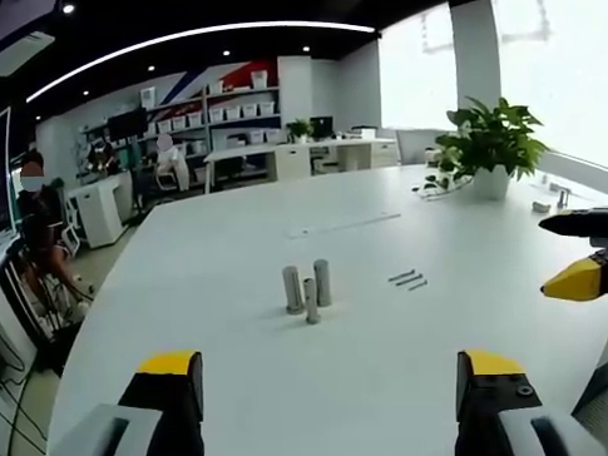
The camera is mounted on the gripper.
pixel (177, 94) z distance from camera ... 4.477m
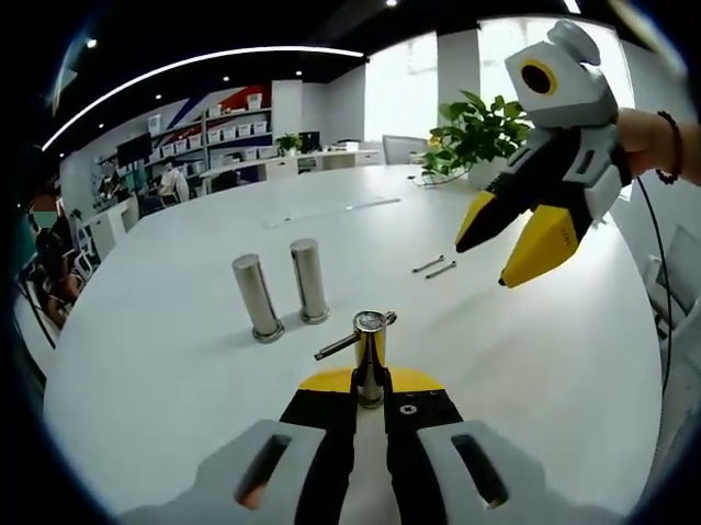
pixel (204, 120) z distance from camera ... 3.404m
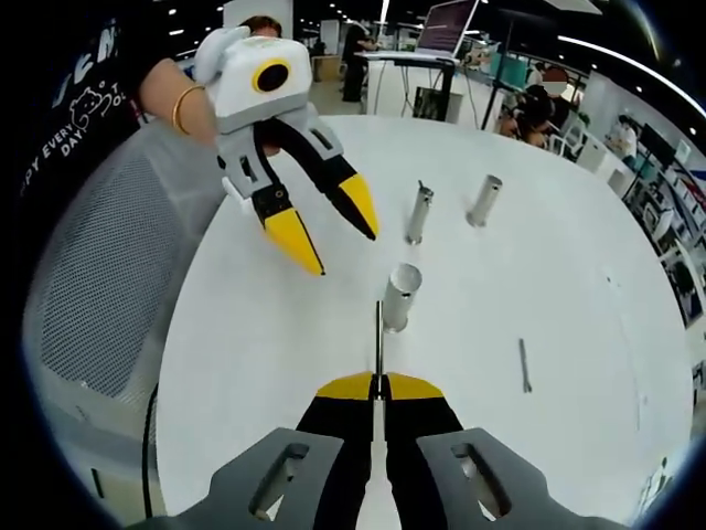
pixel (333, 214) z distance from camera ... 0.257m
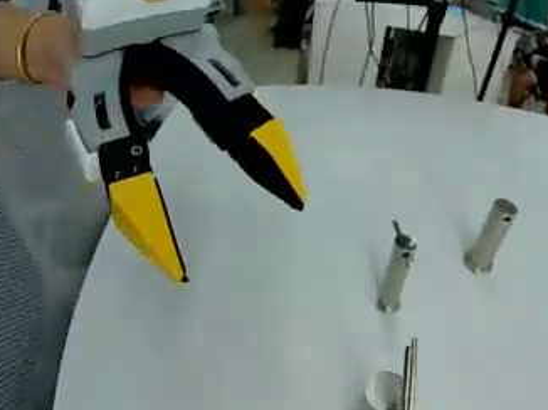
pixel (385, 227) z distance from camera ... 0.293m
